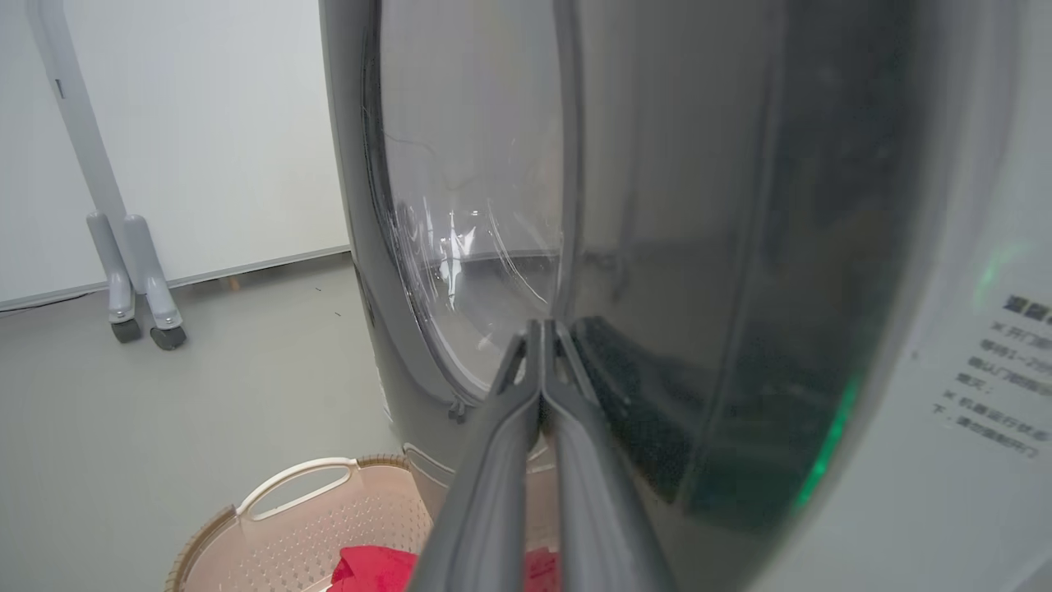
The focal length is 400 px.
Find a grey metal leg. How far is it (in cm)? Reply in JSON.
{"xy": [122, 293], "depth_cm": 75.6}
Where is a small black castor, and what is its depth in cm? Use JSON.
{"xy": [169, 338], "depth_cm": 78.2}
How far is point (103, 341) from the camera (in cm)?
78.0
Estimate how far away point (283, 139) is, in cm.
82.5
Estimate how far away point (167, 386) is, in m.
0.697
